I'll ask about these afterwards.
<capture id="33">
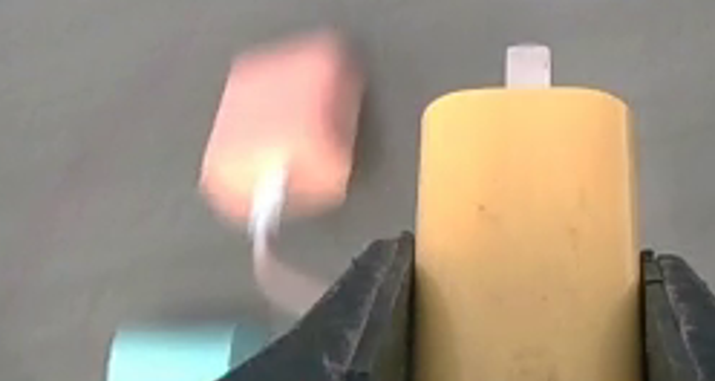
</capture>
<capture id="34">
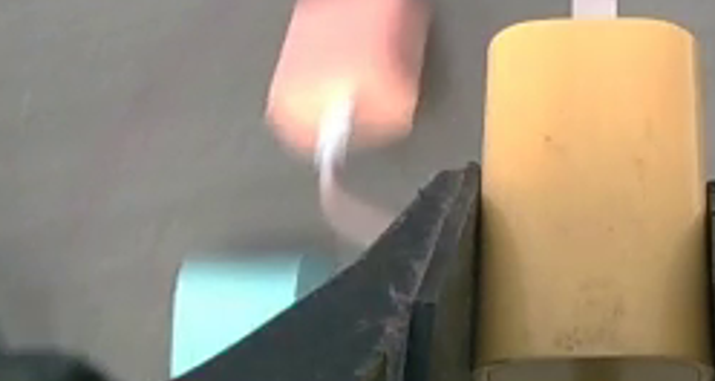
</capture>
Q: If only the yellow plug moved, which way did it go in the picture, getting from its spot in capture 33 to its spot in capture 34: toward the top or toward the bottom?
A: Toward the top.
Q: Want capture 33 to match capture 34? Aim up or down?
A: Down.
